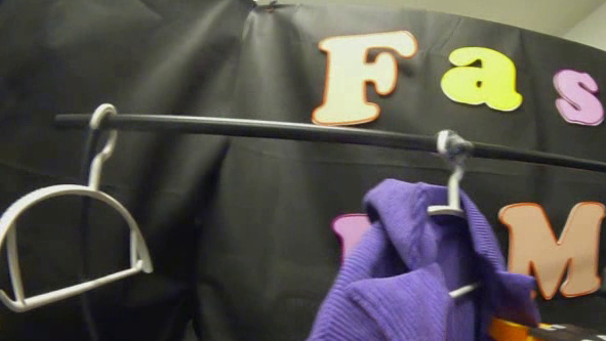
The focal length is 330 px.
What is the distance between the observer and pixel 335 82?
84.0 centimetres

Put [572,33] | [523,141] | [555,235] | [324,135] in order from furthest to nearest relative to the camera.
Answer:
[572,33], [523,141], [555,235], [324,135]

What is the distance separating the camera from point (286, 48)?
3.041 ft

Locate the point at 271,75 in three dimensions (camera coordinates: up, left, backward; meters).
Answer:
(0.297, 0.104, -0.892)

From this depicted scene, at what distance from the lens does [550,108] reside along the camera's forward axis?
2.294 ft

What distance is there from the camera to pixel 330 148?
2.524 ft

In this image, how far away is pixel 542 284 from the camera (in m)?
0.54

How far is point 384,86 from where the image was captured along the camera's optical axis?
0.80 meters

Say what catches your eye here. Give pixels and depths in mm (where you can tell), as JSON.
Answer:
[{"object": "empty white hanger", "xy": [57, 255]}, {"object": "black rail", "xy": [304, 132], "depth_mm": 299}, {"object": "purple ribbed sweater", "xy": [396, 296]}]

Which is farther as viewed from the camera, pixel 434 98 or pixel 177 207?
pixel 434 98

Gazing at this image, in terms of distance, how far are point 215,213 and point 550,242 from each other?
76.5 centimetres

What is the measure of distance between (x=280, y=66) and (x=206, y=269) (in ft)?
2.06

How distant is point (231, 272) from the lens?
0.68m

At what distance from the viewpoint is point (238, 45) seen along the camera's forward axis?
3.021ft

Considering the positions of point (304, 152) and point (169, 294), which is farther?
point (304, 152)

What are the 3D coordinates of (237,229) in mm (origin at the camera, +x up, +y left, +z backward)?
(-144, 153, -717)

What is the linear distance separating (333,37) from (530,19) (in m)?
1.76

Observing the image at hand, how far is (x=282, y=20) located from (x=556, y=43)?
921 millimetres
